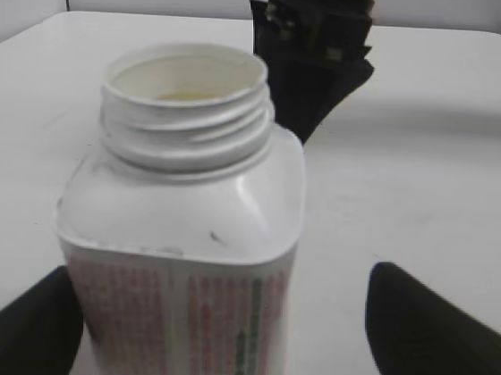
How far left/right must the TCP travel to sit in line with the bottle? No need to be exact.
left 1 cm
